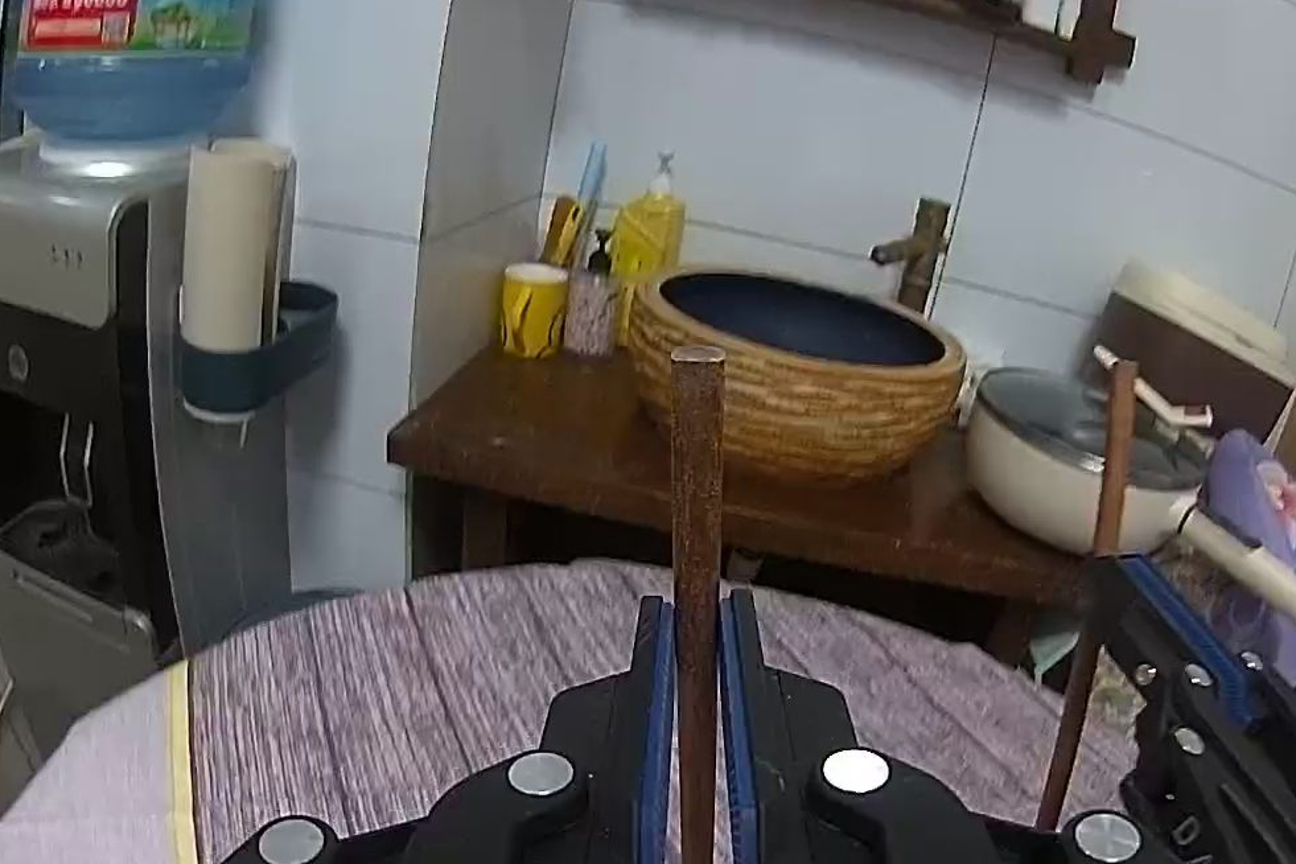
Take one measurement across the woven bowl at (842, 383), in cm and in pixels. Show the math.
Physical size ≈ 34.8 cm
Edge pixels: (628, 339), (950, 416)
Apparent size = √((950 − 628)² + (416 − 339)²) = 331 px
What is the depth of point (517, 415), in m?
0.87
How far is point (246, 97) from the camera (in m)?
0.73
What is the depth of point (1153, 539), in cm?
72.8
